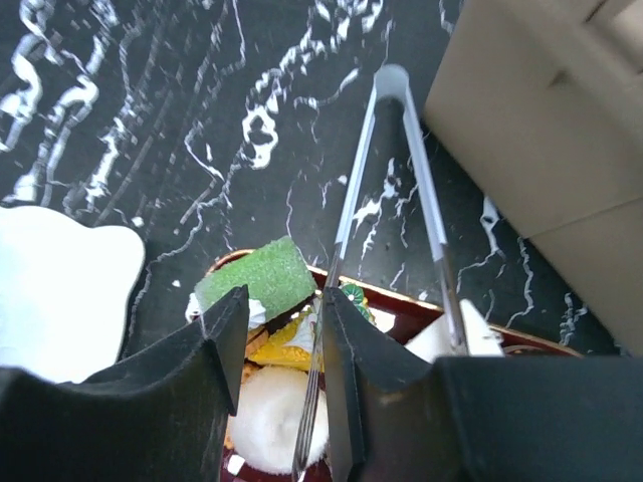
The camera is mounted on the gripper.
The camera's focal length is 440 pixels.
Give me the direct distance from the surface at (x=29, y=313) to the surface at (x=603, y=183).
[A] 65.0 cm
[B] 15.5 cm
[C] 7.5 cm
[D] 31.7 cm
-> D
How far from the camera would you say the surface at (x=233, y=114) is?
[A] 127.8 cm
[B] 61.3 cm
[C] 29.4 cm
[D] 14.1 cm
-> C
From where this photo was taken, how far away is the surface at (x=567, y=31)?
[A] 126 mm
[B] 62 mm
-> A
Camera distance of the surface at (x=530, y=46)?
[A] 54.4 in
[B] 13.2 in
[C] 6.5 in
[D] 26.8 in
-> C
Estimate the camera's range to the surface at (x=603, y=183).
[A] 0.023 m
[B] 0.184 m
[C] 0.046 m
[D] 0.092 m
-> B
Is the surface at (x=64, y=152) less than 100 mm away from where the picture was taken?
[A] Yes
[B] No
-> B
